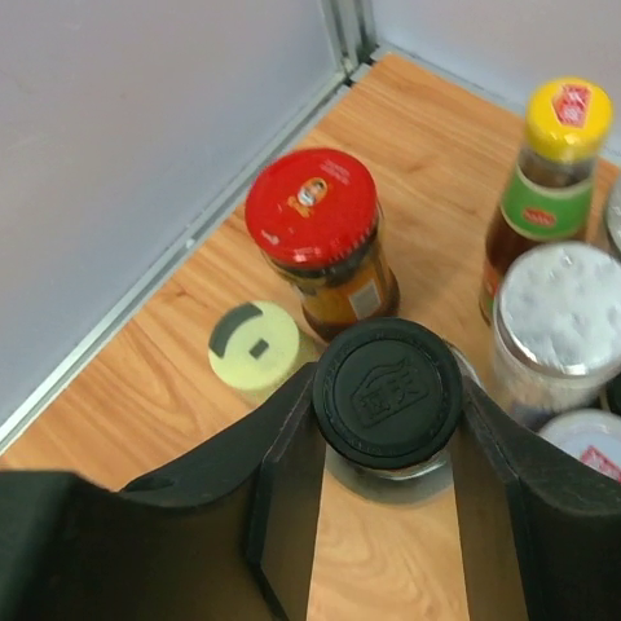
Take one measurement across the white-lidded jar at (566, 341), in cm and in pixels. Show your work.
Actual size ≈ 5.6 cm
Edge pixels: (505, 279), (606, 381)
Size in the image = sqrt((606 - 505)^2 + (381 - 279)^2) = 144 px
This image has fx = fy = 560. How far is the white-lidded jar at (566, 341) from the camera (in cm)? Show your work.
Depth = focal length * actual size / size in the image = 560 * 5.6 / 144 = 21.8 cm
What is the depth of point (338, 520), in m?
0.342
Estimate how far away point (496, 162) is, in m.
0.429
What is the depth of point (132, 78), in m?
0.369
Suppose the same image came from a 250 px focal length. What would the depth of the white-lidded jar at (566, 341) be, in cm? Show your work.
Depth = focal length * actual size / size in the image = 250 * 5.6 / 144 = 9.7 cm
